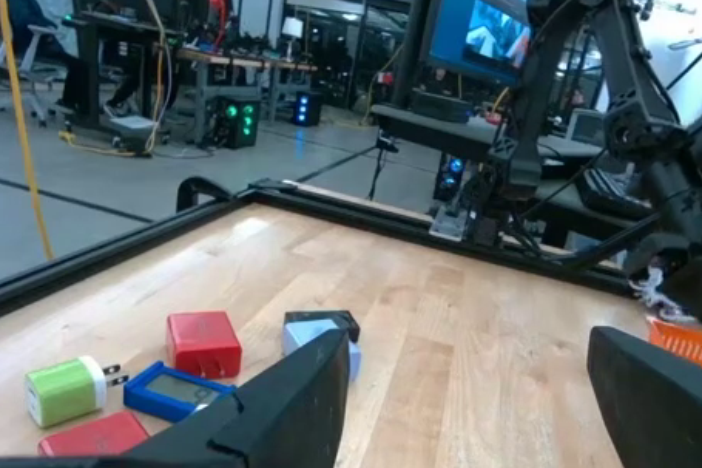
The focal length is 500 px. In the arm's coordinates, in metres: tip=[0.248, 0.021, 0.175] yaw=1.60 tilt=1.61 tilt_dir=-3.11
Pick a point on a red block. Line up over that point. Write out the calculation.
Red block: pixel (202, 342)
Where the gripper would land: below the picture
Error right in the picture ≈ -0.141 m
Error up in the picture ≈ 0.231 m
Picture right, in the arm's axes = (cos(yaw), sin(yaw)) = (cos(1.60), sin(1.60)) = (-0.029, 1.000)
Picture up, in the arm's axes = (-sin(yaw), cos(yaw)) = (-1.000, -0.029)
Move = error right × picture right + error up × picture up = -0.141 × (-0.029, 1.000) + 0.231 × (-1.000, -0.029) = (-0.227, -0.148) m
Target = tip + move = (0.248, 0.021) + (-0.227, -0.148) = (0.021, -0.127) m
Distance to move = √((-0.227)² + (-0.148)²) = 0.271 m
Already lined up (within 0.02 m)? 0.271 ≥ 0.02, so no
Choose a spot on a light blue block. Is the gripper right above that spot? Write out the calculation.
Light blue block: pixel (295, 331)
Where the gripper would land: below the picture
Error right in the picture ≈ -0.082 m
Error up in the picture ≈ 0.272 m
Picture right, in the arm's axes = (cos(yaw), sin(yaw)) = (cos(1.60), sin(1.60)) = (-0.029, 1.000)
Picture up, in the arm's axes = (-sin(yaw), cos(yaw)) = (-1.000, -0.029)
Move = error right × picture right + error up × picture up = -0.082 × (-0.029, 1.000) + 0.272 × (-1.000, -0.029) = (-0.270, -0.090) m
Target = tip + move = (0.248, 0.021) + (-0.270, -0.090) = (-0.022, -0.069) m
Distance to move = √((-0.270)² + (-0.090)²) = 0.285 m
Lined up (within 0.02 m)? 0.285 ≥ 0.02, so no
